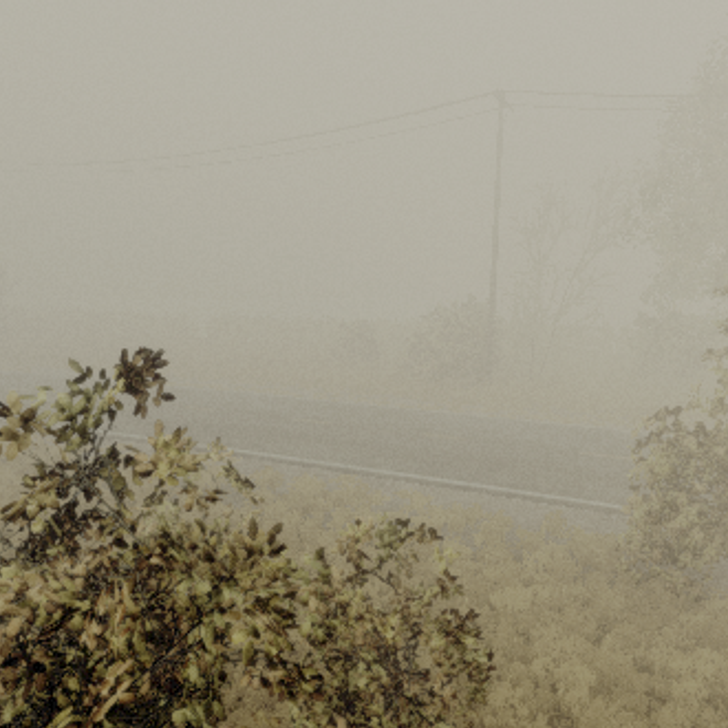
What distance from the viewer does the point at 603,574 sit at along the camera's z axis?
45.4 feet

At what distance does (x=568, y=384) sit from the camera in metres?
31.1

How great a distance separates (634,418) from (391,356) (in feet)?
53.9

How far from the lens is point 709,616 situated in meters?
11.6

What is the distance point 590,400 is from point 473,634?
21971 millimetres

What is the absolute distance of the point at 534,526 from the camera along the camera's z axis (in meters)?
16.3

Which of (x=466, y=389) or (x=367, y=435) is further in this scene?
(x=466, y=389)

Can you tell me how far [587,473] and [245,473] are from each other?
9.66 meters

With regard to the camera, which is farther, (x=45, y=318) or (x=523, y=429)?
(x=45, y=318)

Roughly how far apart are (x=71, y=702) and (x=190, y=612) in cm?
101

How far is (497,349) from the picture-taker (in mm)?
33964

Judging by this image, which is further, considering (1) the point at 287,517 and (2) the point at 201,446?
(2) the point at 201,446

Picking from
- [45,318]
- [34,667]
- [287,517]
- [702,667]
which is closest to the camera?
[34,667]

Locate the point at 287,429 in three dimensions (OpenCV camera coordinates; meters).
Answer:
(-2.62, 2.35, 24.09)

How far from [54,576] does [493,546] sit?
11673mm

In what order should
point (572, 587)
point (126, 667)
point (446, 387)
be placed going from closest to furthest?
point (126, 667), point (572, 587), point (446, 387)

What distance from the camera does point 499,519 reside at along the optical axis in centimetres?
1584

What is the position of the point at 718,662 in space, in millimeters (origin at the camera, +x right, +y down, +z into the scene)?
(5386, 4588, 10386)

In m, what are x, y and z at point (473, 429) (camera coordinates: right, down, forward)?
(3.68, 2.32, 23.72)
